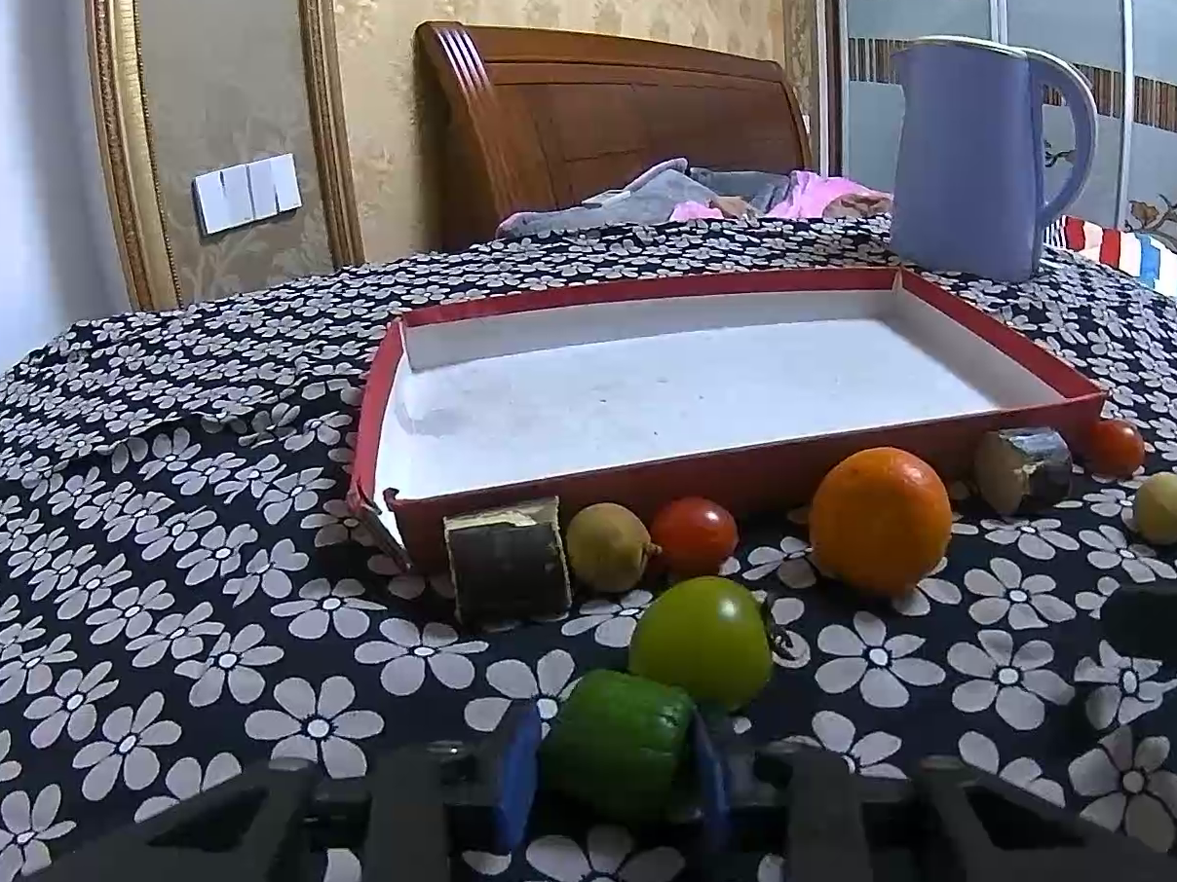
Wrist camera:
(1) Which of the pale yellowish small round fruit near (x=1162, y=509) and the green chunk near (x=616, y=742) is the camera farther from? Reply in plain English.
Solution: Of the pale yellowish small round fruit near (x=1162, y=509) and the green chunk near (x=616, y=742), the one sitting further away is the pale yellowish small round fruit.
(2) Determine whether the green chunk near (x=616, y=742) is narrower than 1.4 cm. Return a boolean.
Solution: False
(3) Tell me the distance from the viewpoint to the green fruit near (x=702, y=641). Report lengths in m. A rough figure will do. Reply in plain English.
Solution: Seen from the camera, the green fruit near (x=702, y=641) lies at a depth of 0.16 m.
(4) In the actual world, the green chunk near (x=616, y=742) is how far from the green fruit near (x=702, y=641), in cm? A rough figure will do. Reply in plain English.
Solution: The vector from the green chunk near (x=616, y=742) to the green fruit near (x=702, y=641) has a length of 4 cm.
